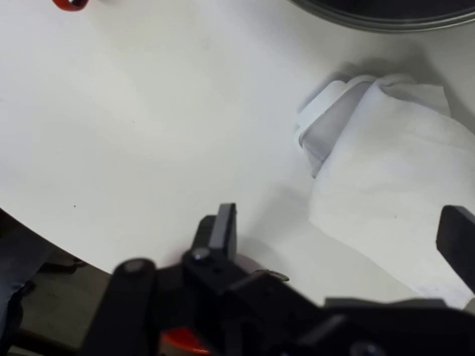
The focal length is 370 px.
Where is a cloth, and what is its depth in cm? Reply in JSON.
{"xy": [408, 164], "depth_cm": 27.6}
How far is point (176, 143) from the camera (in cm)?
39.8
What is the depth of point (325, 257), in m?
0.489
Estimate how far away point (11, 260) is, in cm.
104.1
